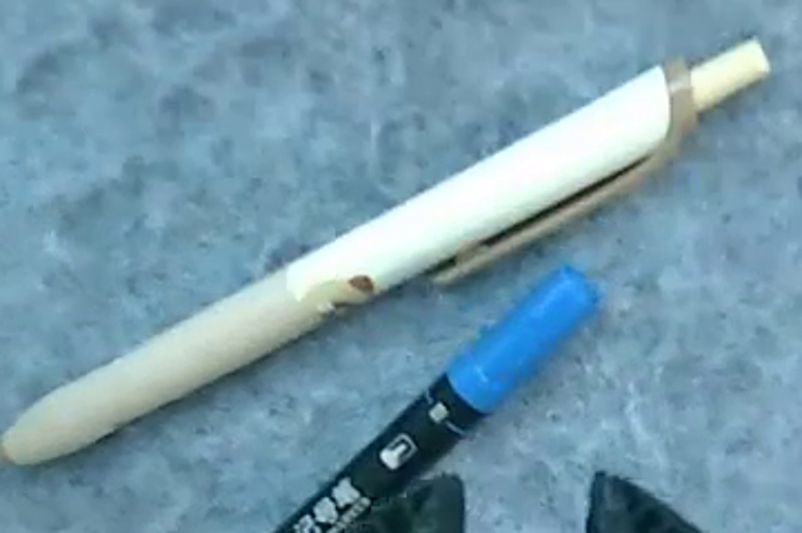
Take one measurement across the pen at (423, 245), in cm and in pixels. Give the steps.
Actual span: about 14.0 cm
Opposite edges: (19, 464), (768, 60)
Apparent span = sqrt((768 - 19)^2 + (464 - 60)^2) = 851 px
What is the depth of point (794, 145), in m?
0.147
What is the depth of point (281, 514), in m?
0.175
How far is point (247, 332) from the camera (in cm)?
15.9
